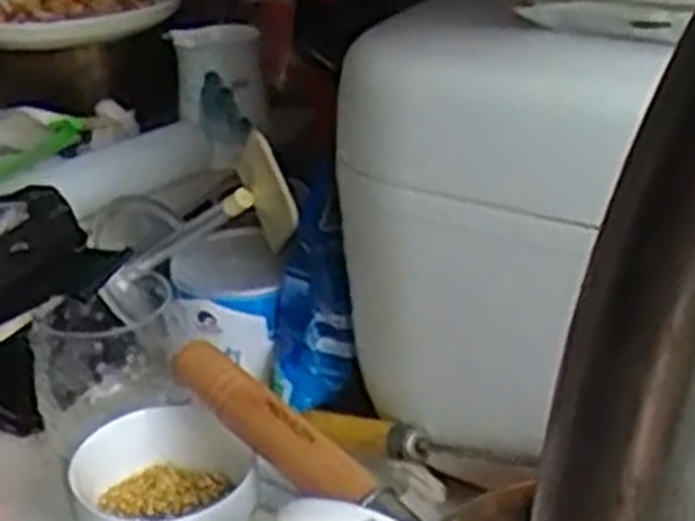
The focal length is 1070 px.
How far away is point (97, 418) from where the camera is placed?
598 millimetres

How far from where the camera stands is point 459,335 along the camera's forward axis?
1.618 feet

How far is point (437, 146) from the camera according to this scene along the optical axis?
47.0cm

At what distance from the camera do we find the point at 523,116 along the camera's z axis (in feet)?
1.46

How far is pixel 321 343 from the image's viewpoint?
0.60 m

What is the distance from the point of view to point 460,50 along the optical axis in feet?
1.53

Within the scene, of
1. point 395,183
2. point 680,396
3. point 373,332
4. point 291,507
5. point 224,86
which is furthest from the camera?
point 224,86

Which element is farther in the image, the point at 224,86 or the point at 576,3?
the point at 224,86

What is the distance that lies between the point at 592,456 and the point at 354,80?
0.42 m

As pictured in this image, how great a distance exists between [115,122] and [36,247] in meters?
0.16

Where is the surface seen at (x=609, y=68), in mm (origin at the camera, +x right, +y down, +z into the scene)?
(103, -76, 431)

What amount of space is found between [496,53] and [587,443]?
0.37 meters

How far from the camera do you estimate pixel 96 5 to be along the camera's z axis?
0.85m

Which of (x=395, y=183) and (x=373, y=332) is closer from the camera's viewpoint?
(x=395, y=183)

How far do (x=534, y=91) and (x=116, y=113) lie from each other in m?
0.43

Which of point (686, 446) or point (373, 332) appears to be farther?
point (373, 332)

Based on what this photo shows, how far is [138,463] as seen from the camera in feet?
1.84

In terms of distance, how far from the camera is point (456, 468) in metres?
0.55

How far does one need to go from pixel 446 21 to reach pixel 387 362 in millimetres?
174

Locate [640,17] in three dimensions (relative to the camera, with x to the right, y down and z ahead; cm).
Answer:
(11.4, -9.5, 42.7)

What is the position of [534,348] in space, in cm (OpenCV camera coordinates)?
(7.9, 3.7, 46.5)

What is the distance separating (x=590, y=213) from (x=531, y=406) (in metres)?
0.10

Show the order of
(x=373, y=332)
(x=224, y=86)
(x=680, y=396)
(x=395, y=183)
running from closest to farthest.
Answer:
(x=680, y=396) → (x=395, y=183) → (x=373, y=332) → (x=224, y=86)
